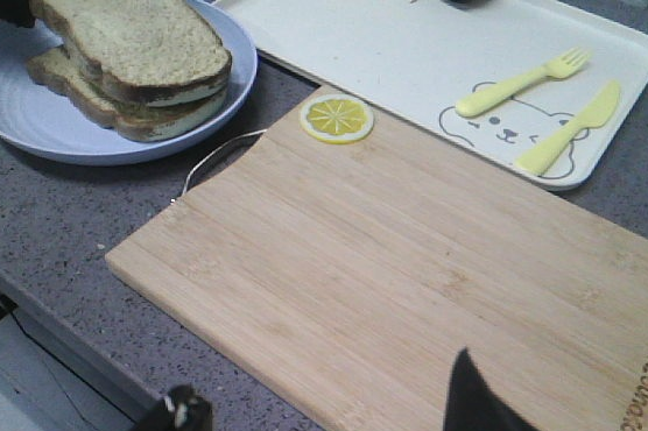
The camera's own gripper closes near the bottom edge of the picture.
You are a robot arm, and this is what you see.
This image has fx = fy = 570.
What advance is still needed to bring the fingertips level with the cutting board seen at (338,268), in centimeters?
Looks like 24.5cm.
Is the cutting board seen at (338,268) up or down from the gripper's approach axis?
It's down.
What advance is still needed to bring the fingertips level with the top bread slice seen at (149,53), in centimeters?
Looks like 35.7cm.
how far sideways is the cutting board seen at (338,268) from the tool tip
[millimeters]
It's 11mm to the right.
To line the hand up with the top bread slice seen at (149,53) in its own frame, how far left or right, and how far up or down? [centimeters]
Move 12.7cm to the left and 6.9cm up.
